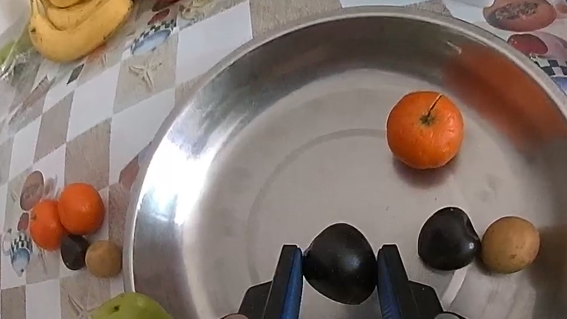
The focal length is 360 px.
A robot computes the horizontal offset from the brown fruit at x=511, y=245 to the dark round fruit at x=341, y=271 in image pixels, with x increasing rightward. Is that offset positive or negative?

negative

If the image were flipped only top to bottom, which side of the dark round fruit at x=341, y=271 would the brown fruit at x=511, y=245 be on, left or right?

right

